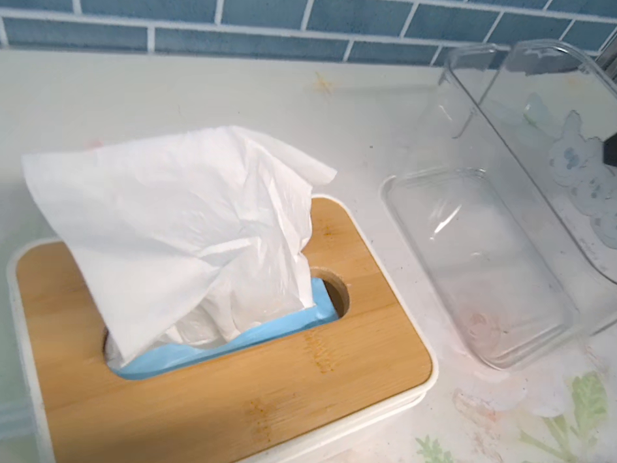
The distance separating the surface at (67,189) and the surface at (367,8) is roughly 17.7 inches.
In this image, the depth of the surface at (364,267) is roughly 9.2 inches.
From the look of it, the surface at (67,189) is 4.6 inches from the camera.
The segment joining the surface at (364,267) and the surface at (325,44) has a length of 13.5 inches.
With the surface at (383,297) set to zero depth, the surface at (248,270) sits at -3.2 inches.
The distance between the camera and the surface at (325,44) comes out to 20.2 inches.
